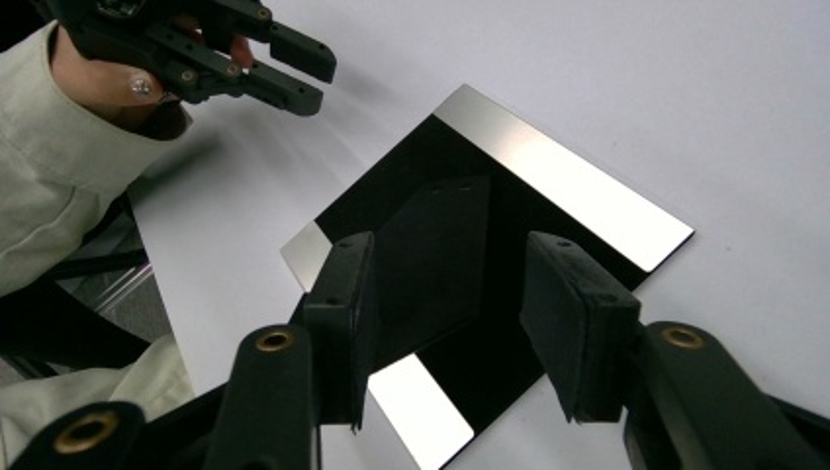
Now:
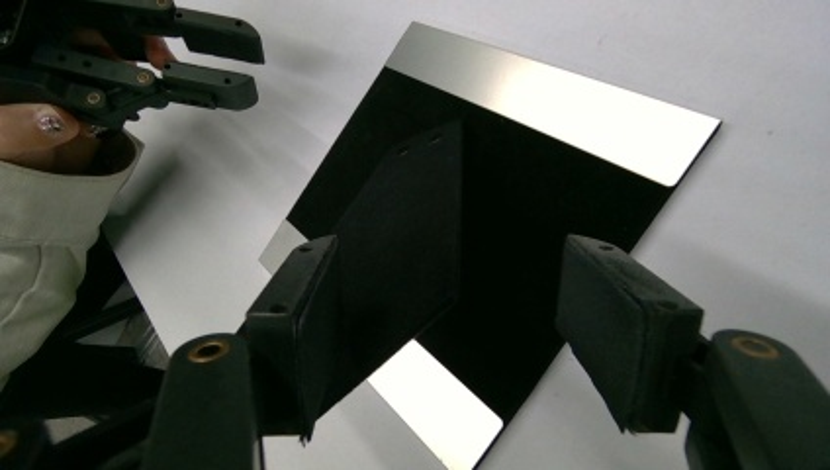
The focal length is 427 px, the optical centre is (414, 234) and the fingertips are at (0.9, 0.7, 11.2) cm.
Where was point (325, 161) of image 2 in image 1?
[362, 179]
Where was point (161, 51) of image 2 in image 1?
[243, 50]
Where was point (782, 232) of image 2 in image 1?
[722, 326]
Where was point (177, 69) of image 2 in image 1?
[261, 70]
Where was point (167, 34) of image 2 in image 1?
[256, 38]
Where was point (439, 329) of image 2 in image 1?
[444, 345]
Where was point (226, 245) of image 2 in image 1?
[248, 229]
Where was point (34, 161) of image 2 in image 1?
[103, 112]
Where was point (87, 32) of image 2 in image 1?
[188, 18]
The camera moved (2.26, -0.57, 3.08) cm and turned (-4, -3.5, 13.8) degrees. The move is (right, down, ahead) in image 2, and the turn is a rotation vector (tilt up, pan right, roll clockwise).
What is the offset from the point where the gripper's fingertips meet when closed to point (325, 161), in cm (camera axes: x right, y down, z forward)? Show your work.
In image 1: (362, 179)
Lens distortion: small
Corrected for the turn = (362, 179) rotated by (4, 3.5, -13.8) degrees = (372, 160)
Parallax in x = 372 - 325 = 47 px
Pixels from centre = 372 - 414 = -42 px
Depth = (focal length · move right - pixels from centre · move ahead) / parallax = (427 · 2.26 - (-42) · 3.08) / 47 = (965.02 - (-129.36)) / 47 = 1094.38 / 47 = 23.3 cm
Right of the camera = (x - centre x) · depth / focal length = (325 - 414) · 23.3 / 427 = -4.9 cm
Down from the camera = (y - centre y) · depth / focal length = (161 - 234) · 23.3 / 427 = -4.0 cm
From the fingertips = (right, down, depth) - fingertips = (-4.9, -4.0, 23.3) - (0.9, 0.7, 11.2) = (-5.8, -4.7, 12.1) cm
Would the fingertips close on that exact spot? no
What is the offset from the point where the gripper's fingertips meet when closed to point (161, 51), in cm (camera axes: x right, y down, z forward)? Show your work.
In image 1: (243, 50)
Lens distortion: small
Corrected for the turn = (243, 50) rotated by (4, 3.5, -13.8) degrees = (226, 63)
Parallax in x = 226 - 161 = 65 px
Pixels from centre = 226 - 414 = -188 px
Depth = (focal length · move right - pixels from centre · move ahead) / parallax = (427 · 2.26 - (-188) · 3.08) / 65 = (965.02 - (-579.04)) / 65 = 1544.06 / 65 = 23.8 cm
Right of the camera ≈ -14.3 cm
Down from the camera ≈ -10.2 cm
From the fingertips = (right, down, depth) - fingertips = (-14.3, -10.2, 23.8) - (0.9, 0.7, 11.2) = (-15.2, -10.9, 12.6) cm
Would the fingertips close on that exact spot? no
